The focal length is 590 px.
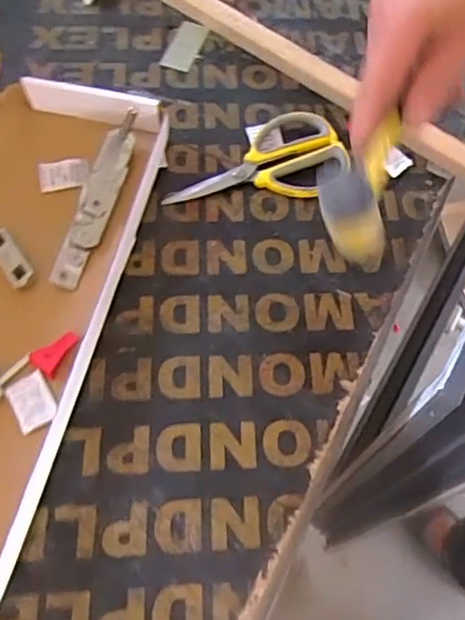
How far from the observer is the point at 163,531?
39.9cm

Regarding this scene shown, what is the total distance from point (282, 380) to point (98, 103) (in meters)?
0.299

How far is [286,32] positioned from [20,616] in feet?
1.884

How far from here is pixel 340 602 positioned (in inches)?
43.34

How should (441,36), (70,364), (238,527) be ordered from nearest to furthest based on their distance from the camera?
(441,36) < (238,527) < (70,364)

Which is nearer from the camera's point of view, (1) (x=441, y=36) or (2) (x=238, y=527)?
(1) (x=441, y=36)

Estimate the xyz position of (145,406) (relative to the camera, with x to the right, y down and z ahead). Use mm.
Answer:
(-63, 70, 441)

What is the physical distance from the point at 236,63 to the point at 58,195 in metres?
0.229

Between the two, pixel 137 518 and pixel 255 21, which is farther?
pixel 255 21

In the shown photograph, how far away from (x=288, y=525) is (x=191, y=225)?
10.12 inches

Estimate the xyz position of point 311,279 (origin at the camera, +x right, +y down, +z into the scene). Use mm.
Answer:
(67, -25, 490)

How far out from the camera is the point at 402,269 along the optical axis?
0.496 m

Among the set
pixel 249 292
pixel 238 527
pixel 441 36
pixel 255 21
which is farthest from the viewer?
pixel 255 21

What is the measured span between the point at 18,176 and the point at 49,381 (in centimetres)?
19.4

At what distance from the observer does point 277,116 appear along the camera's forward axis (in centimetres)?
56.2

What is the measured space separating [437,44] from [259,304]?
9.16 inches

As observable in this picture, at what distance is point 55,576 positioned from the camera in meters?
0.382

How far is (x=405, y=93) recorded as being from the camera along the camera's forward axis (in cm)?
32.0

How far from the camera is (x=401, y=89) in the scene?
1.043 ft

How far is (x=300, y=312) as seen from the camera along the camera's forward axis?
1.542 feet

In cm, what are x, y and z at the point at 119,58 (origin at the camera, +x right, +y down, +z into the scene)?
(-11.2, -25.2, 60.9)

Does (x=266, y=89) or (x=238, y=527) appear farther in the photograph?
(x=266, y=89)

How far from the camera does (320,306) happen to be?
1.564 feet
